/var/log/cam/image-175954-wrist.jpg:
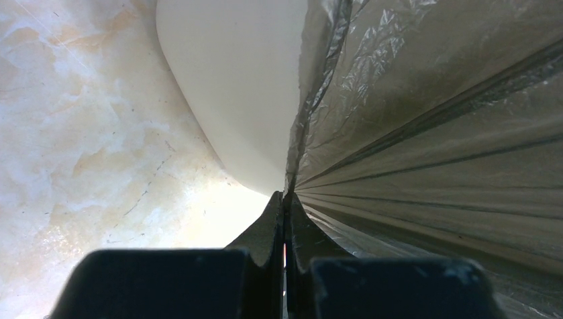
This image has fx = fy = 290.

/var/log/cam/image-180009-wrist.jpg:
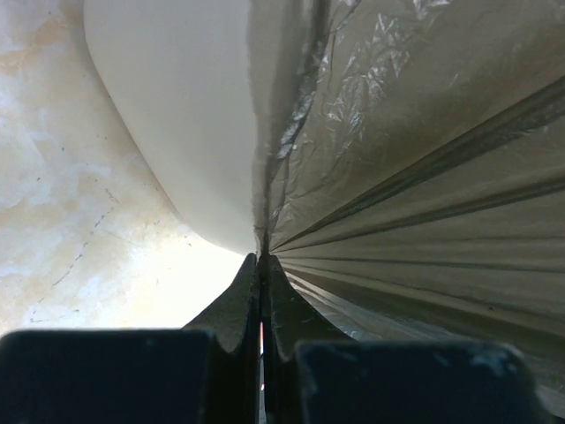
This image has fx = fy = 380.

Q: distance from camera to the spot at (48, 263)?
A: 182 mm
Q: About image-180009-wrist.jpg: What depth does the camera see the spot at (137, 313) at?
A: 222 mm
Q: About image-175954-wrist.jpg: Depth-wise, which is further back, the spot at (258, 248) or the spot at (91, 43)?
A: The spot at (91, 43)
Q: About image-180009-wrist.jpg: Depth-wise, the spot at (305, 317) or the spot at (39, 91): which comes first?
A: The spot at (305, 317)
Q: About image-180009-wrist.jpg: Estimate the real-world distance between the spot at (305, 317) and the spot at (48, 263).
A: 155 mm
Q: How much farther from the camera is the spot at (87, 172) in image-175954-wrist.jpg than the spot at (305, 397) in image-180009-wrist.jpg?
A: 141 mm
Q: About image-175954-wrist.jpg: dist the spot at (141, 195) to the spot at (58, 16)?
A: 111 mm
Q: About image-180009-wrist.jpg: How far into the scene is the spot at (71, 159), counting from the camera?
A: 184 mm
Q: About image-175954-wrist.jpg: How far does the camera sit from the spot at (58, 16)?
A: 154 mm
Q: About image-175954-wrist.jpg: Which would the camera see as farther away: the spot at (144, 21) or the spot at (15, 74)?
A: The spot at (144, 21)
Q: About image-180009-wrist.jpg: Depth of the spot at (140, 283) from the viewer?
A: 221 mm
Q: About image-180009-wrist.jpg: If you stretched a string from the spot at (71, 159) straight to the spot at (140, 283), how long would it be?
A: 81 mm
